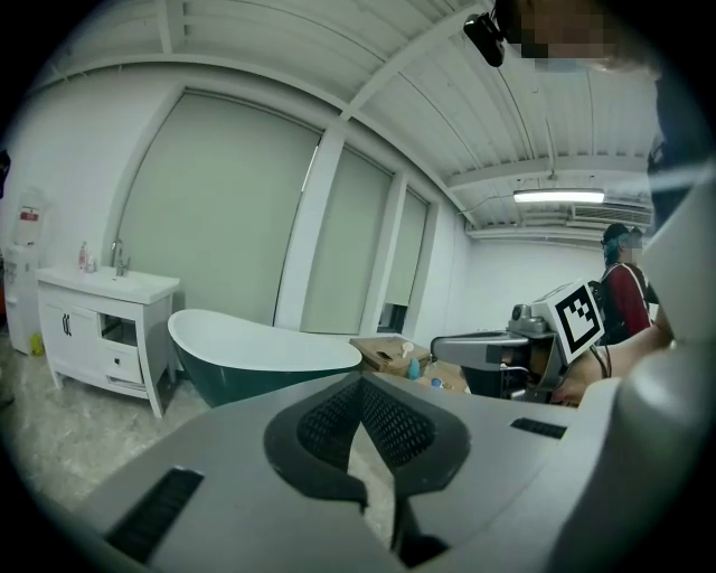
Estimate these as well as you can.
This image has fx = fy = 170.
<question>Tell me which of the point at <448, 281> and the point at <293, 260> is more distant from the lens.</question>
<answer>point at <448, 281></answer>
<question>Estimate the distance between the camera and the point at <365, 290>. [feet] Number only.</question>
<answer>6.6</answer>
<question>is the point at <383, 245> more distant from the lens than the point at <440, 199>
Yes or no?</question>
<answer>No.</answer>
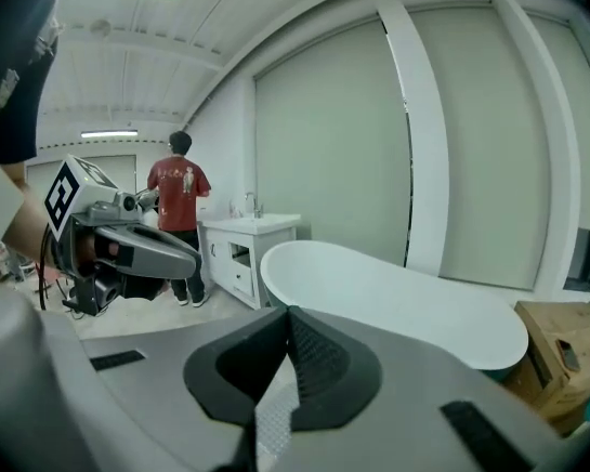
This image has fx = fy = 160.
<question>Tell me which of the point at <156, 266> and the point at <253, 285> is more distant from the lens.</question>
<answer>point at <253, 285></answer>
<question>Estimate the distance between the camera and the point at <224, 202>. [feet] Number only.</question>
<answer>6.8</answer>
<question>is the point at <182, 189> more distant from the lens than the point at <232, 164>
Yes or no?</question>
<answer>No.</answer>
